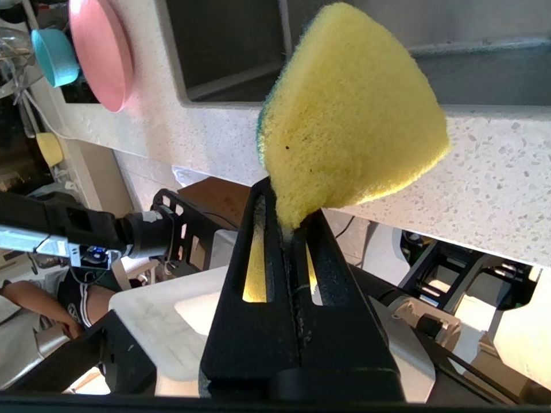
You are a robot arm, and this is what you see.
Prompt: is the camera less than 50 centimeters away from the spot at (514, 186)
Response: yes

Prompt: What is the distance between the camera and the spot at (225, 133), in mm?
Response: roughly 461 millimeters

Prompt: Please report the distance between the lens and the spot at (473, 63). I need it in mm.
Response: roughly 374 millimeters

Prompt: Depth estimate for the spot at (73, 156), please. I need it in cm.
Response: roughly 122.2 centimeters

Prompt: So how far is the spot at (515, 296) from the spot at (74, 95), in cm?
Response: roughly 123.8 centimeters

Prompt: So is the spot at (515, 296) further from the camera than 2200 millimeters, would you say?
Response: no

